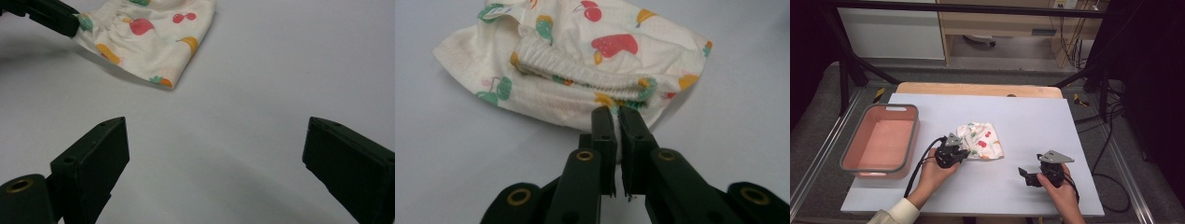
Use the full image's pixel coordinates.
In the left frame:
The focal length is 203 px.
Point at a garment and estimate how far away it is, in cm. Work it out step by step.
Position in the image: (154, 32)
Opposite edges: (79, 44), (199, 44)
Span in the image = 199 - 79 = 120 px
True span ≈ 12.6 cm
Distance = focal length × true span / span in the image = 203 × 12.6 / 120 = 21.3 cm
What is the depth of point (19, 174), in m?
0.145
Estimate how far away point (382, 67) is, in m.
0.183
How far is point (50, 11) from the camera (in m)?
0.188
